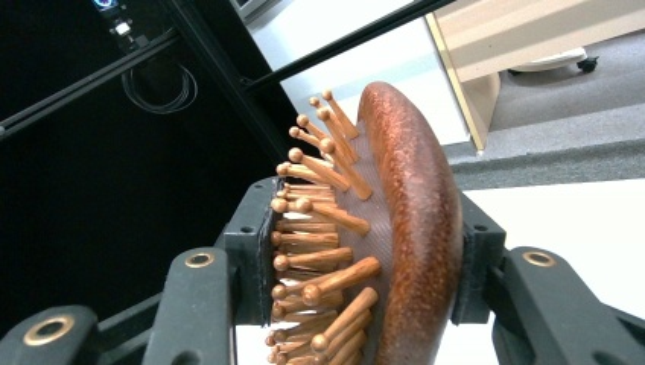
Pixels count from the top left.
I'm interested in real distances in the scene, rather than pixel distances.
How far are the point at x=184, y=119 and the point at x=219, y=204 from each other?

0.386 metres

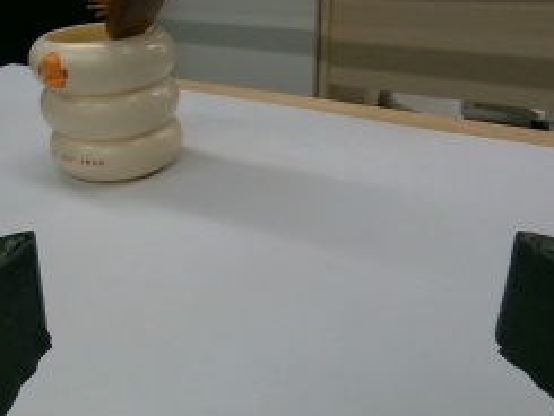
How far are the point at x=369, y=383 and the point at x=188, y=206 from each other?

0.170 metres

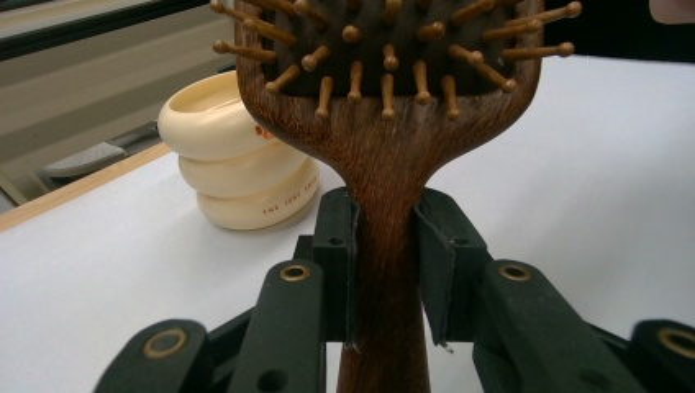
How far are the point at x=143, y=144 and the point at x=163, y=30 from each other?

0.795 metres

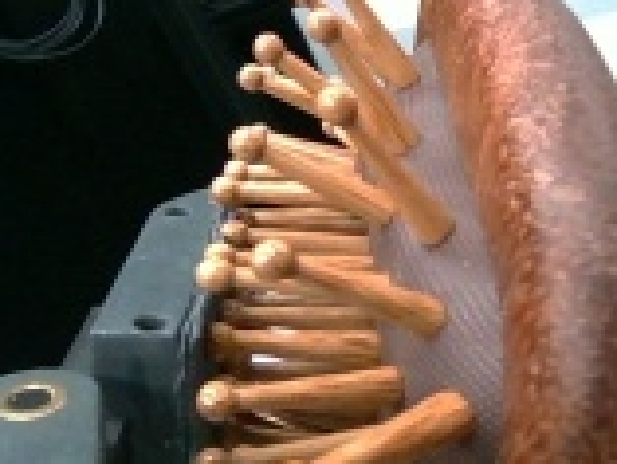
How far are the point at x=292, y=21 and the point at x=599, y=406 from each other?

1.479 metres

